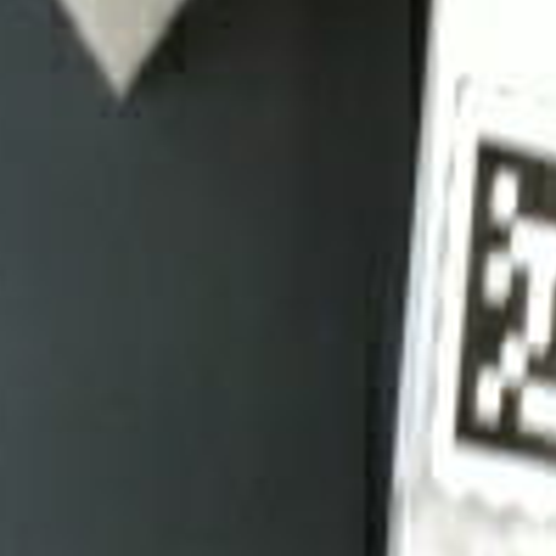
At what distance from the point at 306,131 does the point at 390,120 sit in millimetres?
12

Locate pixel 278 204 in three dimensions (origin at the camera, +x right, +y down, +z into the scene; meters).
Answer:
(0.000, -0.006, 0.128)

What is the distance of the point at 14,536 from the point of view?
0.13 m

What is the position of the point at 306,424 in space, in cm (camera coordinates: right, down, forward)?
(0.4, 1.2, 12.6)

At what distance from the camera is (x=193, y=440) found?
5.00 inches

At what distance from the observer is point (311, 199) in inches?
5.04

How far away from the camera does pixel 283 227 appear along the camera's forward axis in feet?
0.42

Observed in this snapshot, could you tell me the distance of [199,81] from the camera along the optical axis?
0.13 m

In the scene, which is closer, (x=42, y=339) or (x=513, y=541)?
(x=513, y=541)

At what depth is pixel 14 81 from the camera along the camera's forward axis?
0.13 meters

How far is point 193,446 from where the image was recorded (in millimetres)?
127

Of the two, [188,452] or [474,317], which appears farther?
[188,452]

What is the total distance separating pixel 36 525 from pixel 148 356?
2.0 cm

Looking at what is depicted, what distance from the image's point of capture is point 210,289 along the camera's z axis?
128 millimetres

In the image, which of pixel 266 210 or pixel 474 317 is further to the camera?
pixel 266 210

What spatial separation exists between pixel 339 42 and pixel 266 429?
3.3cm

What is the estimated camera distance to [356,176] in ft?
0.42

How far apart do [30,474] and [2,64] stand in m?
0.03

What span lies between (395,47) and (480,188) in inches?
1.37

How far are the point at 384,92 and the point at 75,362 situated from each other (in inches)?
1.90

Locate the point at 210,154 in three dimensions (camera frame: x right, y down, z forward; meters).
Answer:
(-0.009, -0.010, 0.130)
